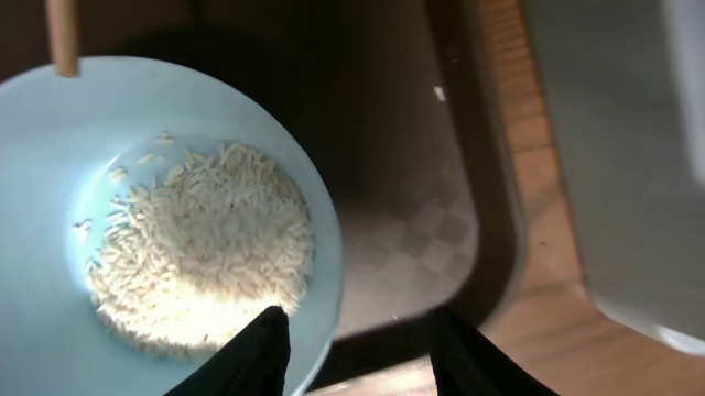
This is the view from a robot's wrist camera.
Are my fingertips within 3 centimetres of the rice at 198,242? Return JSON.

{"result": false}

